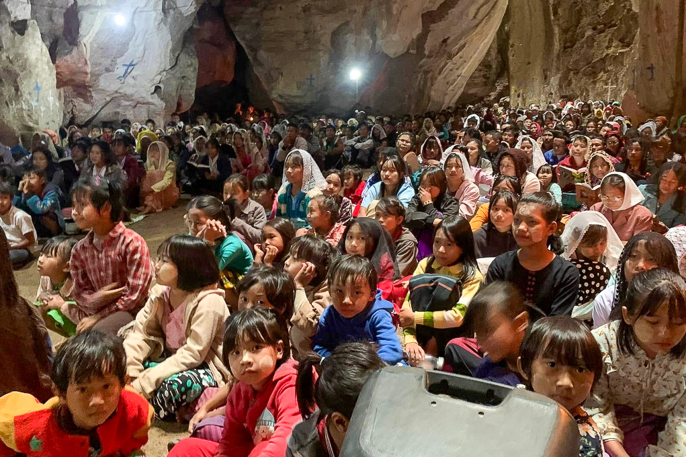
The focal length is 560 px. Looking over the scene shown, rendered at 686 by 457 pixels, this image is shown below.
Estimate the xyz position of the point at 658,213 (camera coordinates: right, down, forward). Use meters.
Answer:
(2.41, -0.11, 4.37)

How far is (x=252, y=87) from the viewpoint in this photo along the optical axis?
17.2 metres

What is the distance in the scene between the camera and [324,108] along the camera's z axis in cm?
1552

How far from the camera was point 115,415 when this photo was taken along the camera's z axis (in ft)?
5.52

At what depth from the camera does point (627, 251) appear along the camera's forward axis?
7.90 feet

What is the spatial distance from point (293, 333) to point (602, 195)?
2456 millimetres

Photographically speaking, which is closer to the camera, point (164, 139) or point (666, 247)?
point (666, 247)

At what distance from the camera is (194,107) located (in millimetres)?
16524

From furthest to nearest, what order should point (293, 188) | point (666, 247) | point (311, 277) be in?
1. point (293, 188)
2. point (311, 277)
3. point (666, 247)

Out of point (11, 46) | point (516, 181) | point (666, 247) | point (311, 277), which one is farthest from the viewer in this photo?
point (11, 46)

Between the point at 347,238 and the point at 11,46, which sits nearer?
the point at 347,238

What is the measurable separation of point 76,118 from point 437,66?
30.6 ft

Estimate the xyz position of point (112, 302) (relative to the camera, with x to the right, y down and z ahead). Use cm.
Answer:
(-127, 40, 300)

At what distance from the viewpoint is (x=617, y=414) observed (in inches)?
78.6

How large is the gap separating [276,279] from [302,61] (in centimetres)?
1318

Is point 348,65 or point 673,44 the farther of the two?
point 348,65

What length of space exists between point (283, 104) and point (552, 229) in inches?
531

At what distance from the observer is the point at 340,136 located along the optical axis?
10.6 m

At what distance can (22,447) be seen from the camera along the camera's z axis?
1570 mm

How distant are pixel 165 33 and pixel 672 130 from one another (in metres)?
9.99

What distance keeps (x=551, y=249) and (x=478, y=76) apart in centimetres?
2404

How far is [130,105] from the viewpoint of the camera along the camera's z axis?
38.5 feet

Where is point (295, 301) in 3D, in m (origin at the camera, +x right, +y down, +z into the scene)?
(-0.24, 0.37, 2.78)
